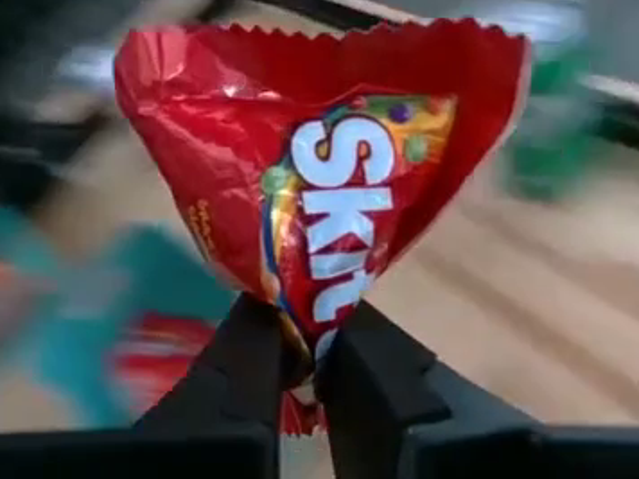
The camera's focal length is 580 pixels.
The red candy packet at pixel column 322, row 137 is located 0.034 meters from the end effector's fingertips.
